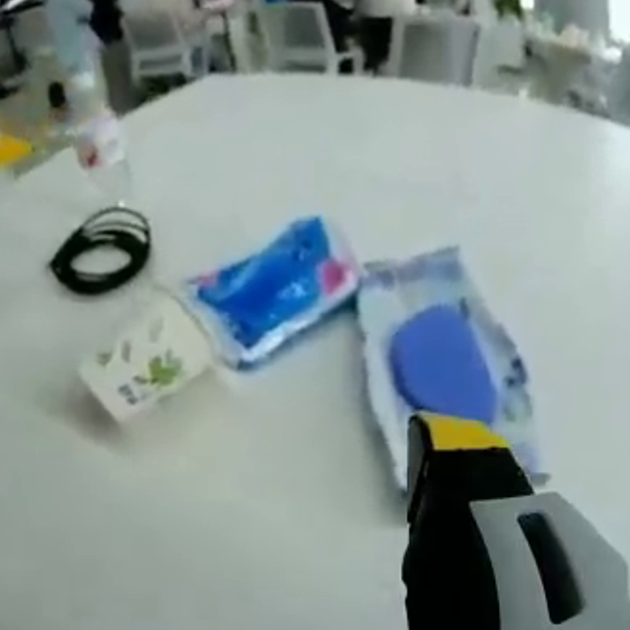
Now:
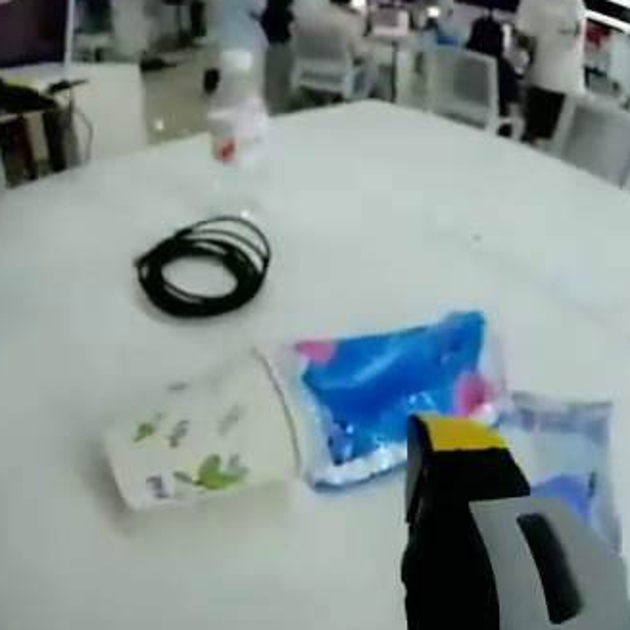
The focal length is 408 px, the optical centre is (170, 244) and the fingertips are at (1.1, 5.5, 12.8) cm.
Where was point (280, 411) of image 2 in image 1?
[191, 322]
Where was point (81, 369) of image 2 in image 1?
[36, 352]
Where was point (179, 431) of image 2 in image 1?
[126, 349]
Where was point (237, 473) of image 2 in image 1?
[175, 365]
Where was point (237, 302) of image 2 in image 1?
[134, 269]
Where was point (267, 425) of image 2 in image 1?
[186, 333]
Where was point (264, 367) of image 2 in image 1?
[171, 296]
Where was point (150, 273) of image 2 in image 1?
[63, 269]
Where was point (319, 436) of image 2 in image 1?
[226, 334]
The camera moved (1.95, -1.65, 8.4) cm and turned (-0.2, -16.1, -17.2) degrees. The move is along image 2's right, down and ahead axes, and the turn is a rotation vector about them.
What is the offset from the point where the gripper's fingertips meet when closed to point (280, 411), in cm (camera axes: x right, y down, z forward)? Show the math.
In image 1: (191, 322)
Lens distortion: too large to triangulate
Depth ≈ 15.6 cm
Right of the camera ≈ 4.6 cm
Down from the camera ≈ 7.0 cm
Offset = (right, down, depth) − fingertips = (4.6, 7.0, 15.6) − (1.1, 5.5, 12.8) = (3.5, 1.5, 2.8) cm
Would the fingertips close on that exact spot? no
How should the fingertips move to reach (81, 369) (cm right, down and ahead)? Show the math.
In image 1: (36, 352)
Lens distortion: too large to triangulate
Depth ≈ 26.5 cm
Right of the camera ≈ -6.0 cm
Down from the camera ≈ 8.6 cm
Offset = (right, down, depth) − fingertips = (-6.0, 8.6, 26.5) − (1.1, 5.5, 12.8) = (-7.1, 3.1, 13.7) cm
Would the fingertips close on that exact spot? no
